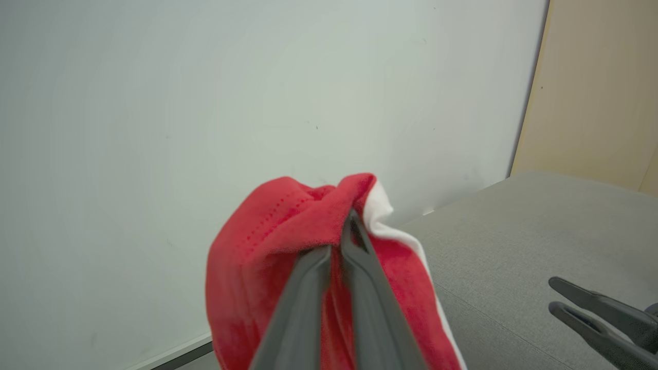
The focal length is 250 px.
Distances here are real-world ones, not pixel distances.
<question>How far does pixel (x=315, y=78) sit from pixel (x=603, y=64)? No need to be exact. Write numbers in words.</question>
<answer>Fifty-six inches</answer>
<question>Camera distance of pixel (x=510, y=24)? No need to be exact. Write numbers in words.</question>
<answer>Forty-two inches</answer>
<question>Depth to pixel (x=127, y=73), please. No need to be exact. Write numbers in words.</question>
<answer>Seventeen inches</answer>
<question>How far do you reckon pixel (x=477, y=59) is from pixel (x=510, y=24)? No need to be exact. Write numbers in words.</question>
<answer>Eleven inches</answer>
